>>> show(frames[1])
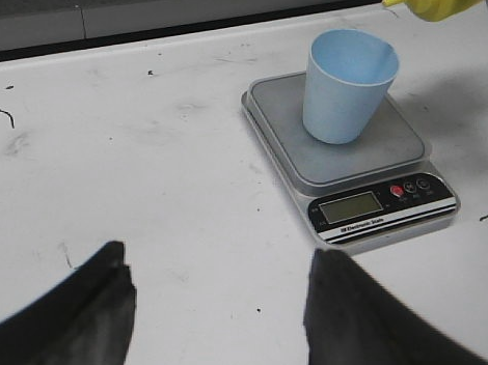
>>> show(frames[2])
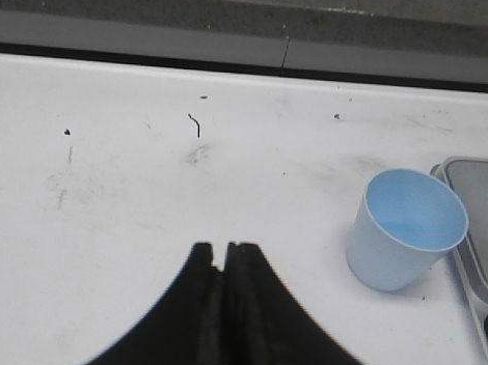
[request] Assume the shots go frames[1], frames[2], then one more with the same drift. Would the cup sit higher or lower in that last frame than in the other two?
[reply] lower
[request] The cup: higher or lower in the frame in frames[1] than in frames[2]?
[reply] higher
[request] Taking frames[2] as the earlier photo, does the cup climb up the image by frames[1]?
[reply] yes
